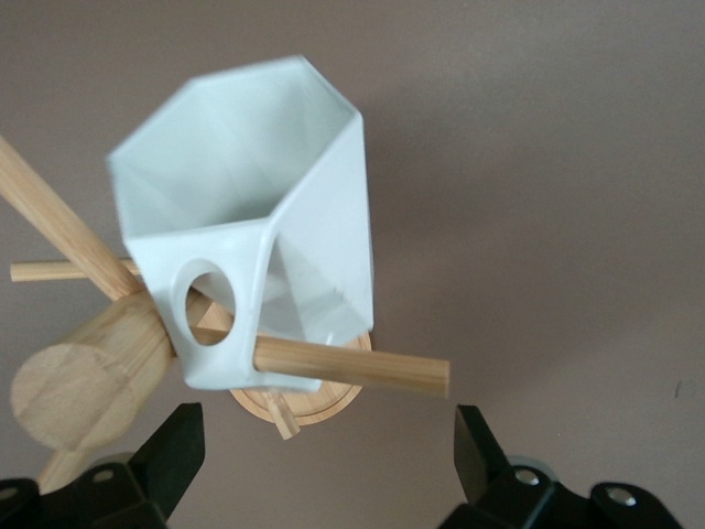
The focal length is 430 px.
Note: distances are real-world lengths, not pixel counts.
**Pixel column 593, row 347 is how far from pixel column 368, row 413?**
roughly 246 millimeters

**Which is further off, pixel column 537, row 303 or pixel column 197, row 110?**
pixel column 537, row 303

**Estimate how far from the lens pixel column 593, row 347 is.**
roughly 446 millimeters

